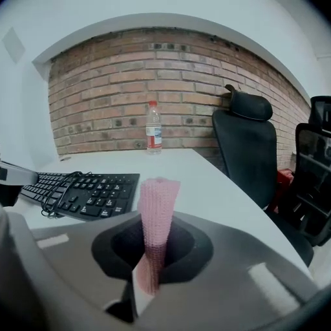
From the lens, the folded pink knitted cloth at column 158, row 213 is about 0.070 m away.
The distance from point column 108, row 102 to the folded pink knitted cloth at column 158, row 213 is 0.558 m.
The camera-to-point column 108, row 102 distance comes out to 0.394 m.
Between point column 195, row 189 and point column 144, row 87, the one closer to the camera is point column 195, row 189.
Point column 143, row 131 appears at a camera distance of 0.478 m.
